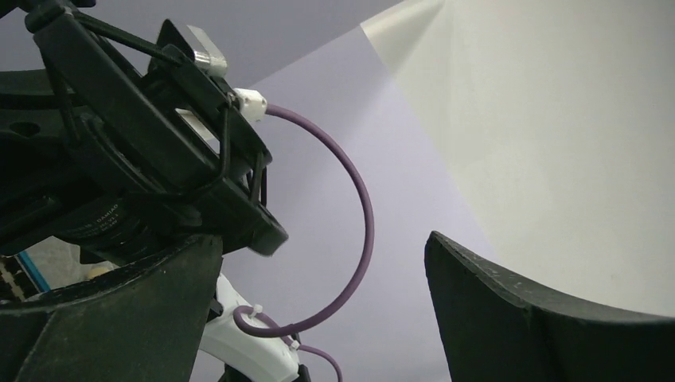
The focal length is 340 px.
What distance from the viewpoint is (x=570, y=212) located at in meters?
0.93

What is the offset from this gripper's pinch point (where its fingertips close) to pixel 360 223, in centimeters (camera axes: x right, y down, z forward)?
(6.7, 6.1, 74.7)

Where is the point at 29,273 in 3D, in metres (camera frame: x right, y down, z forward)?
(-0.278, 0.073, 0.307)

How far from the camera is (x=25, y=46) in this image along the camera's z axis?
1.915 feet

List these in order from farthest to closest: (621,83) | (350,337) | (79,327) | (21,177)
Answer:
1. (621,83)
2. (350,337)
3. (21,177)
4. (79,327)

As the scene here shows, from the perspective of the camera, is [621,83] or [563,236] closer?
[563,236]

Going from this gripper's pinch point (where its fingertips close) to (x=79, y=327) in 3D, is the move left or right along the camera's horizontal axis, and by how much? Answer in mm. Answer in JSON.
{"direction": "left", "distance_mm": 44}

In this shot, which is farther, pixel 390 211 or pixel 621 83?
pixel 621 83

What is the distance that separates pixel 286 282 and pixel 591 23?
3.776ft

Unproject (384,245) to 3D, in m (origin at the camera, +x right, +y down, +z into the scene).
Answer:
(0.124, 0.135, 0.886)

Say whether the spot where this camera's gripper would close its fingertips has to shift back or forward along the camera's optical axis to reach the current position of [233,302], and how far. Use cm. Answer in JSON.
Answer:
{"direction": "forward", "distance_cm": 19.9}

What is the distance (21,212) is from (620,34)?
4.481 ft

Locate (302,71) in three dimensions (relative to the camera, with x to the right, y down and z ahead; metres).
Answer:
(-0.098, -0.354, 0.996)

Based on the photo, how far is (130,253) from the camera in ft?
0.76

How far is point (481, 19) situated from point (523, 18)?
121mm

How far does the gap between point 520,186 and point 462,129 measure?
0.23m

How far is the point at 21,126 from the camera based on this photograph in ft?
0.47

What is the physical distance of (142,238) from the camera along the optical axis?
9.01 inches

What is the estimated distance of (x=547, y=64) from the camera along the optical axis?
99.8cm

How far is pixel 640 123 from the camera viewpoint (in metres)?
0.96

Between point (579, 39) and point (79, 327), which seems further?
point (579, 39)

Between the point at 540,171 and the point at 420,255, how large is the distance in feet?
1.39

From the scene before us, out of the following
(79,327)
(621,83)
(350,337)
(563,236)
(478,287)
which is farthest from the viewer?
(621,83)

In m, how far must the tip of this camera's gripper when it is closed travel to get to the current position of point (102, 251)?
0.16

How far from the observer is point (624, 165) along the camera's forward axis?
0.94 meters

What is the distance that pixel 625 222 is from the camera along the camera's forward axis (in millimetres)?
917

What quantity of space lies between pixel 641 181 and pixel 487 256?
1.648ft
